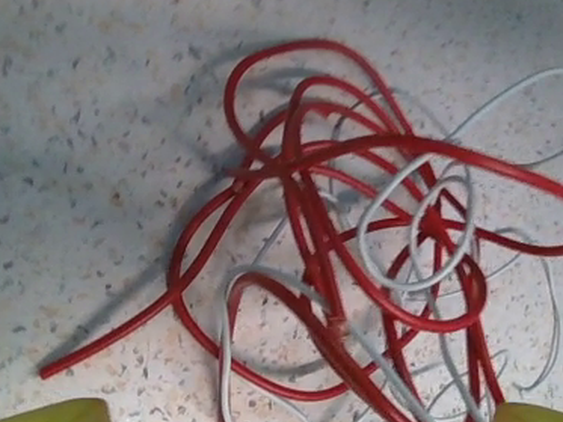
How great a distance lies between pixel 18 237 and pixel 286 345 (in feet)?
0.291

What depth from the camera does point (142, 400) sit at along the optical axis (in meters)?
0.161

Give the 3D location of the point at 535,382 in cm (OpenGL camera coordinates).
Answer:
(12.0, -8.1, -27.4)

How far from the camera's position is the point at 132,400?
0.159 metres

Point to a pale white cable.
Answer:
(225, 385)

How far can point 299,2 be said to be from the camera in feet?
0.677

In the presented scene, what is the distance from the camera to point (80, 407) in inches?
3.34

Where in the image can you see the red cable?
(322,204)

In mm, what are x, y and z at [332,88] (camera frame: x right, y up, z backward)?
(18, 44, -212)

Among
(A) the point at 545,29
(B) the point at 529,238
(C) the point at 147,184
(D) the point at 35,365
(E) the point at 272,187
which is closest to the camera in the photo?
(D) the point at 35,365

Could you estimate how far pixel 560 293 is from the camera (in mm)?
295

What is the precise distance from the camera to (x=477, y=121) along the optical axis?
26.3cm

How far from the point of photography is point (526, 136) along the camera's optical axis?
0.287 meters

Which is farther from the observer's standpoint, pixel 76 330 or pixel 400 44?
pixel 400 44

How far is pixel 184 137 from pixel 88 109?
0.029 meters

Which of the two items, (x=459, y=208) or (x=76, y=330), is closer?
(x=76, y=330)

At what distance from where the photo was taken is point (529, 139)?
288mm

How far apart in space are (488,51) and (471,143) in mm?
48
